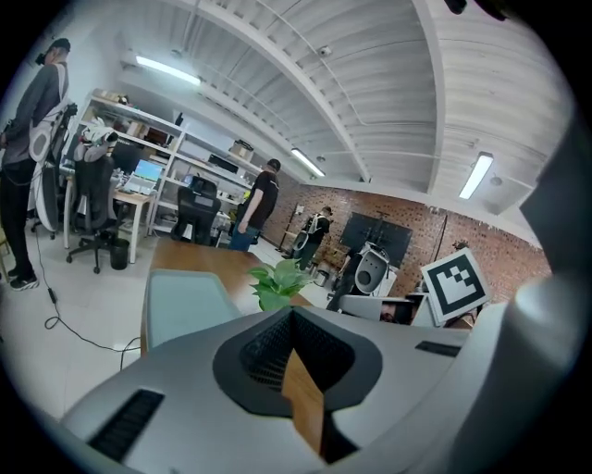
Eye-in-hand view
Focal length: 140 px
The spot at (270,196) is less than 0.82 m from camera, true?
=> No.
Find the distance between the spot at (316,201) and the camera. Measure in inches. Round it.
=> 166 in.
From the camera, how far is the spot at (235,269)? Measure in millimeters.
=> 625 mm.
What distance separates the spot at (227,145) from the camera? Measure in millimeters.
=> 3904 mm.
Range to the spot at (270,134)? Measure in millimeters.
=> 2777 mm.
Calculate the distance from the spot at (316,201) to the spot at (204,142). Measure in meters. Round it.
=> 3.28 m.
